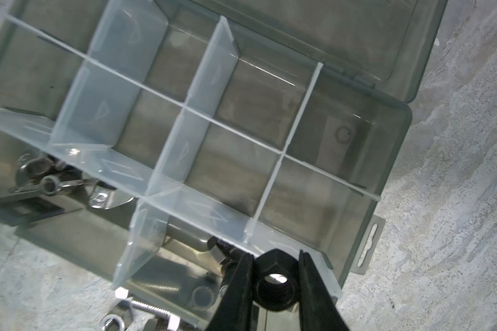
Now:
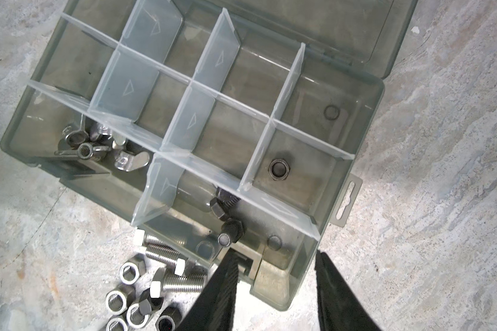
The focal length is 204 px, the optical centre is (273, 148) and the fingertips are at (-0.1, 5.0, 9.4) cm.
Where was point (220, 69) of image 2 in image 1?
[216, 86]
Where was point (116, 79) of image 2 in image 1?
[85, 101]
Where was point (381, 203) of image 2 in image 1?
[398, 234]
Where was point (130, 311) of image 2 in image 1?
out of view
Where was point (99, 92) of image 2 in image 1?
[64, 119]
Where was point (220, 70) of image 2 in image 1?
[216, 88]
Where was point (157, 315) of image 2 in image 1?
out of view
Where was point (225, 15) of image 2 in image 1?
[223, 25]
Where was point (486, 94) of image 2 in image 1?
out of view
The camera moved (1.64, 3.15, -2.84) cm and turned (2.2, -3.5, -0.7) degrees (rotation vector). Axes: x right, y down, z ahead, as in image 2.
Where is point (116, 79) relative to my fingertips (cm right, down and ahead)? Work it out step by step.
In image 1: (85, 101)
Lens distortion: small
Corrected for the turn = (85, 101) rotated by (-2.2, 3.5, 0.7) degrees = (109, 109)
Disparity in y = 109 − 79 = 30 px
Pixels from centre = 109 − 148 = -39 px
Depth = (focal length × move down − pixels from centre × move ahead) ÷ disparity = (204 × 3.15 − (-39) × (-2.84)) ÷ 30 = (642.6 − 110.76) ÷ 30 = 531.84 ÷ 30 = 17.7 cm
Right of the camera ≈ -13.7 cm
Down from the camera ≈ -5.7 cm
Offset = (right, down, depth) − fingertips = (-13.7, -5.7, 17.7) − (-0.1, 5.0, 9.4) = (-13.6, -10.7, 8.3) cm
If I closed now, would that point be between the fingertips? no
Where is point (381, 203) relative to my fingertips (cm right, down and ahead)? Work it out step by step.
In image 1: (398, 234)
Lens distortion: small
Corrected for the turn = (398, 234) rotated by (-2.2, 3.5, 0.7) degrees = (417, 249)
Disparity in y = 249 − 203 = 46 px
Pixels from centre = 249 − 148 = 101 px
Depth = (focal length × move down − pixels from centre × move ahead) ÷ disparity = (204 × 3.15 − 101 × (-2.84)) ÷ 46 = (642.6 − (-286.84)) ÷ 46 = 929.44 ÷ 46 = 20.2 cm
Right of the camera ≈ 10.7 cm
Down from the camera ≈ 5.1 cm
Offset = (right, down, depth) − fingertips = (10.7, 5.1, 20.2) − (-0.1, 5.0, 9.4) = (10.8, 0.1, 10.8) cm
If I closed now, would that point be between the fingertips? no
